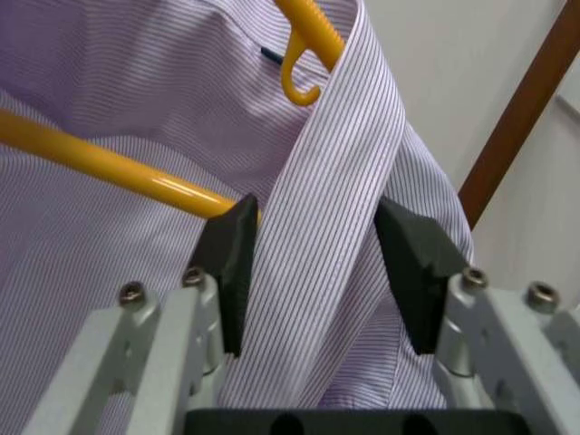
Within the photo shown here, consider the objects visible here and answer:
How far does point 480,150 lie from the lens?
618mm

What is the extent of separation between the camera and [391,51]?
0.581 meters

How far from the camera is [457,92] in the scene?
59.1cm

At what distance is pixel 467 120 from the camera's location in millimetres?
602

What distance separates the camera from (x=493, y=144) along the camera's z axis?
24.06 inches

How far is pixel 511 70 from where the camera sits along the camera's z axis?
583 millimetres

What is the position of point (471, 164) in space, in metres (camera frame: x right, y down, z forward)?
(0.392, -0.085, 0.622)

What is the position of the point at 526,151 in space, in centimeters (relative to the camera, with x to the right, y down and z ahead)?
(49.9, -10.3, 60.7)

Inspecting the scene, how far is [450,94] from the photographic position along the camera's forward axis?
0.593 m

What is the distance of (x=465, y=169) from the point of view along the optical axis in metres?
0.623

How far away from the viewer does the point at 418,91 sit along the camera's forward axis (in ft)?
1.944

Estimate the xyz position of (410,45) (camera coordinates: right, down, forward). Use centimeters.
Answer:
(24.0, -25.2, 57.3)
